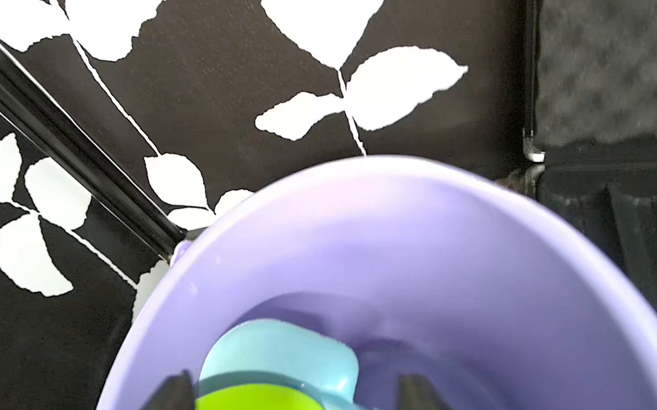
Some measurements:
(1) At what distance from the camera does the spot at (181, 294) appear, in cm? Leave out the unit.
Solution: 19.1
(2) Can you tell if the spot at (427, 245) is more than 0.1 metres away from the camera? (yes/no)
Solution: Yes.
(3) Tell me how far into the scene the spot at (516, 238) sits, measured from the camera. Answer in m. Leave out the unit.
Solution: 0.153
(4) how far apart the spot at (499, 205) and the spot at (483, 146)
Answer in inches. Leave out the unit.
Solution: 10.2
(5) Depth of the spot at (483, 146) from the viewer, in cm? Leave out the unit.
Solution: 39.0
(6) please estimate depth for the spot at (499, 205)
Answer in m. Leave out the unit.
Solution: 0.153
